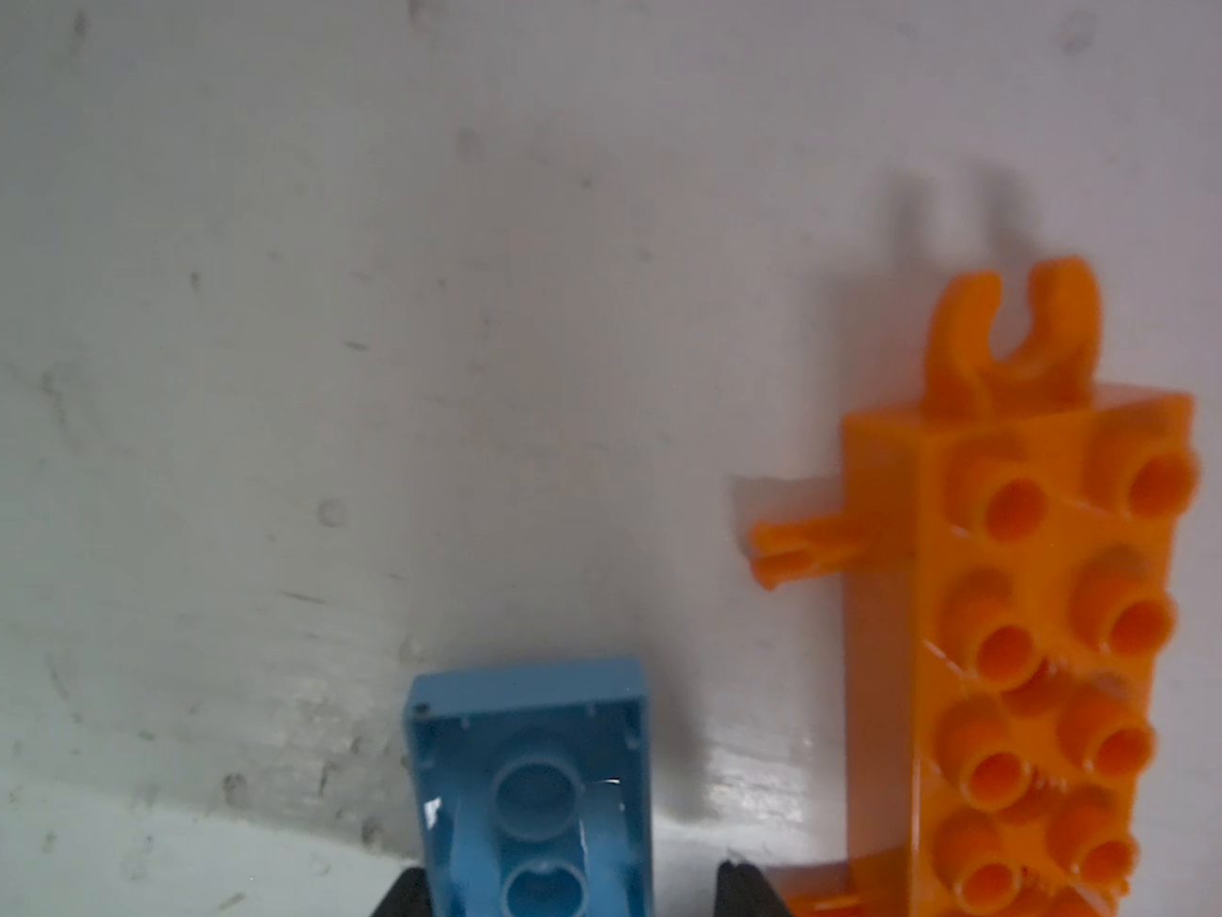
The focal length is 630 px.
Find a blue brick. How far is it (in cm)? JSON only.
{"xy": [529, 744], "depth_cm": 8.3}
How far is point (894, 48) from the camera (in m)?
0.07
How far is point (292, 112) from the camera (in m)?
0.07
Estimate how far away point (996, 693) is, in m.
0.08
